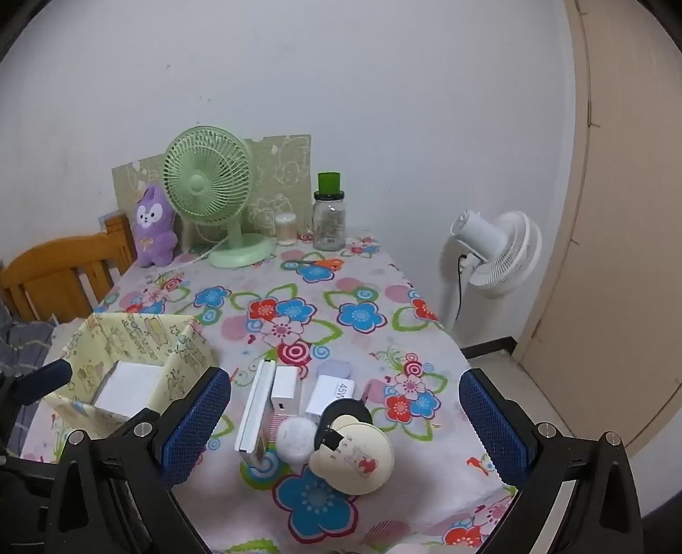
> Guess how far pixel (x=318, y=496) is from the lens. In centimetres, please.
19.7 centimetres
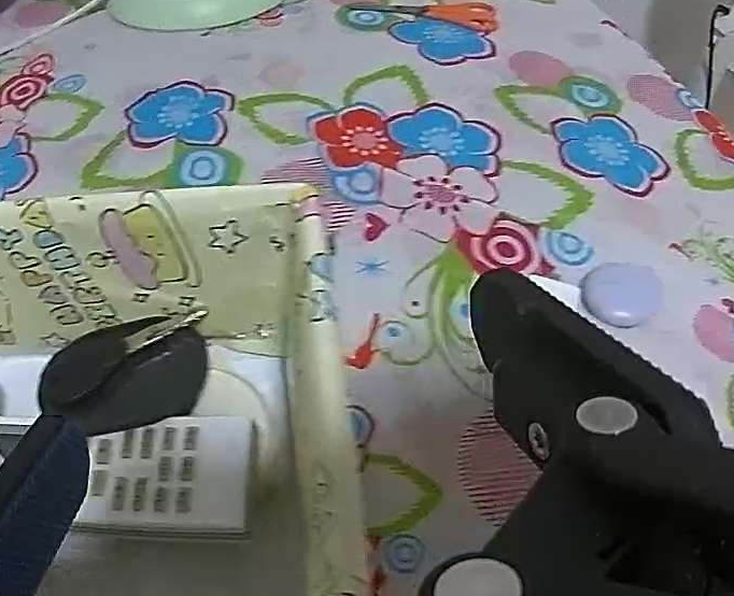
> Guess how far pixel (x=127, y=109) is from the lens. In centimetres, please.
42.3 centimetres
